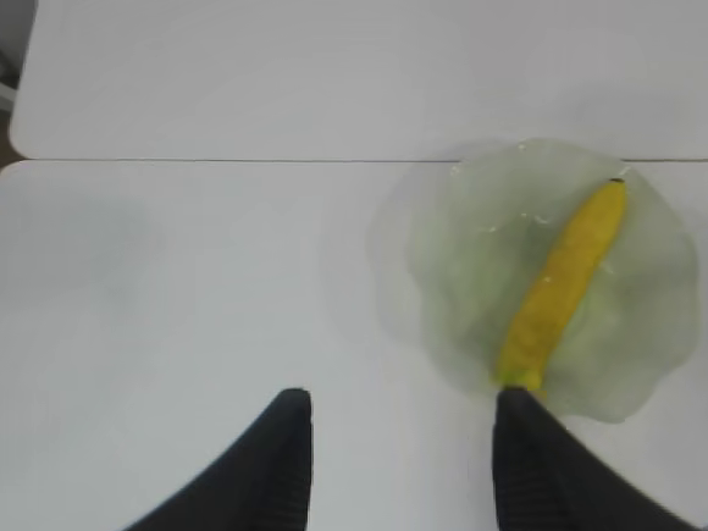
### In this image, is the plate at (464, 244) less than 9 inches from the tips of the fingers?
no

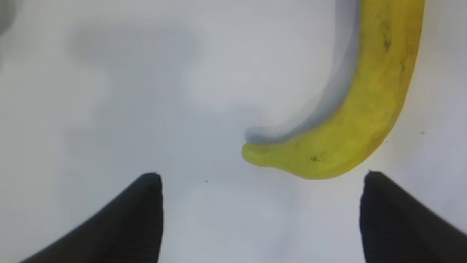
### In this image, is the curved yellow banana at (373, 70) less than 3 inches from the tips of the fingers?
no

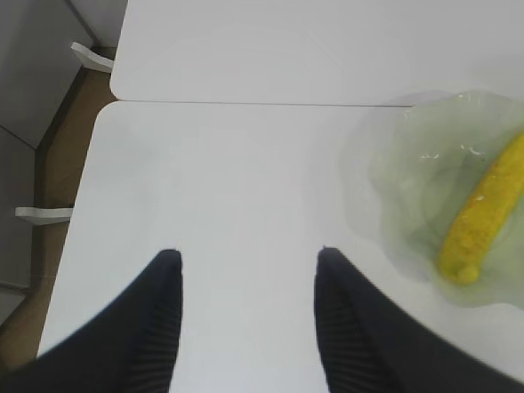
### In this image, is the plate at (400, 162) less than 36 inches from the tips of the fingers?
yes

